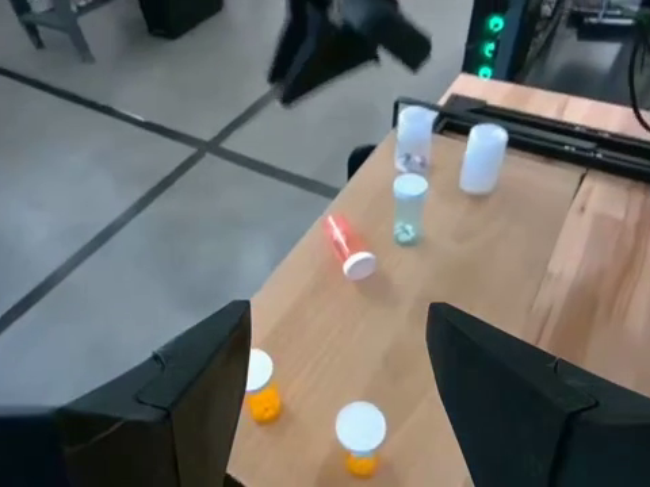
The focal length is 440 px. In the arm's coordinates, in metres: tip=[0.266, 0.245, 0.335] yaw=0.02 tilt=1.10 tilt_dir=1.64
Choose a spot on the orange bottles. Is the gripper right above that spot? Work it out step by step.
Orange bottles: pixel (360, 433)
Going straight down, the gripper lands: below the image
Error right in the image ~ 0.001 m
Error up in the image ~ 0.024 m
Image right, in the arm's axes = (cos(yaw), sin(yaw)) = (cos(0.02), sin(0.02)) = (1.000, 0.020)
Image up, in the arm's axes = (-sin(yaw), cos(yaw)) = (-0.020, 1.000)
Move = error right * image right + error up * image up = 0.001 * (1.000, 0.020) + 0.024 * (-0.020, 1.000) = (0.001, 0.024) m
Target = tip + move = (0.266, 0.245) + (0.001, 0.024) = (0.267, 0.269) m
Distance to move = sqrt(0.001**2 + 0.024**2) = 0.024 m
Lined up (within 0.02 m)? 0.024 >= 0.02, so no
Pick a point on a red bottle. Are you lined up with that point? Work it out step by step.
Red bottle: pixel (344, 249)
Going straight down, the gripper lands: below the image
Error right in the image ~ 0.001 m
Error up in the image ~ 0.201 m
Image right, in the arm's axes = (cos(yaw), sin(yaw)) = (cos(0.02), sin(0.02)) = (1.000, 0.020)
Image up, in the arm's axes = (-sin(yaw), cos(yaw)) = (-0.020, 1.000)
Move = error right * image right + error up * image up = 0.001 * (1.000, 0.020) + 0.201 * (-0.020, 1.000) = (-0.003, 0.201) m
Target = tip + move = (0.266, 0.245) + (-0.003, 0.201) = (0.263, 0.446) m
Distance to move = sqrt((-0.003)**2 + 0.201**2) = 0.201 m
Lined up (within 0.02 m)? 0.201 >= 0.02, so no
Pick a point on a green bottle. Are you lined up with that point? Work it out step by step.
Green bottle: pixel (410, 210)
Going straight down, the gripper lands: below the image
Error right in the image ~ 0.058 m
Error up in the image ~ 0.209 m
Image right, in the arm's axes = (cos(yaw), sin(yaw)) = (cos(0.02), sin(0.02)) = (1.000, 0.020)
Image up, in the arm's axes = (-sin(yaw), cos(yaw)) = (-0.020, 1.000)
Move = error right * image right + error up * image up = 0.058 * (1.000, 0.020) + 0.209 * (-0.020, 1.000) = (0.054, 0.210) m
Target = tip + move = (0.266, 0.245) + (0.054, 0.210) = (0.320, 0.455) m
Distance to move = sqrt(0.054**2 + 0.210**2) = 0.217 m
Lined up (within 0.02 m)? 0.217 >= 0.02, so no
